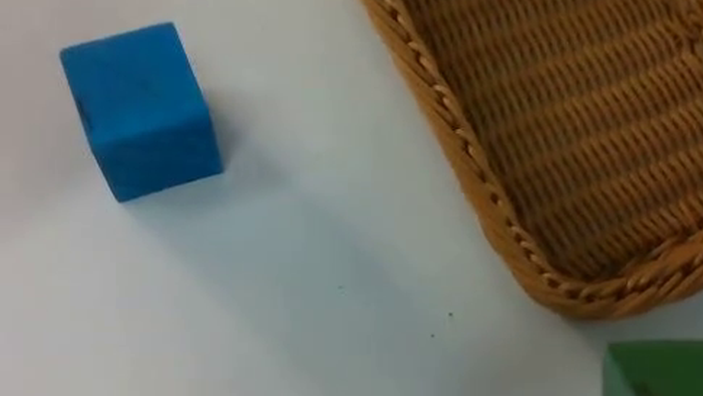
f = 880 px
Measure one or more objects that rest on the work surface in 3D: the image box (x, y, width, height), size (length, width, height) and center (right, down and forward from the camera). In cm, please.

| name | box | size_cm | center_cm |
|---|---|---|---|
| blue cube | [61, 23, 162, 179] | [5.3, 4.8, 5.0] | [-8.8, -3.3, 41.0] |

